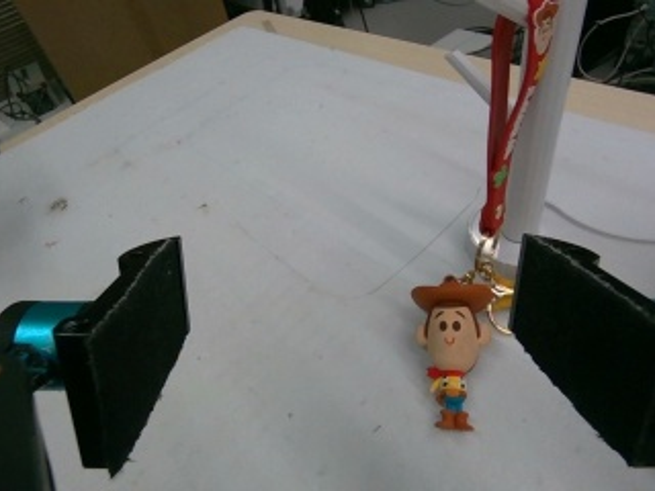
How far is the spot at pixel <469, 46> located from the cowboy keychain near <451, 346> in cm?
Around 154.6 centimeters, point to point.
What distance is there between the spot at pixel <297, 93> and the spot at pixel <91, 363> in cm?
About 42.6 centimeters, straight-line.
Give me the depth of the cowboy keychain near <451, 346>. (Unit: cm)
Estimated at 21.4 centimeters.
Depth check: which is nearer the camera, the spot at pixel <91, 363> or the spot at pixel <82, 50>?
Looks like the spot at pixel <91, 363>.
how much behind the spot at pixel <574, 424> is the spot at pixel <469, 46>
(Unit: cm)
That's about 131.5 centimeters.
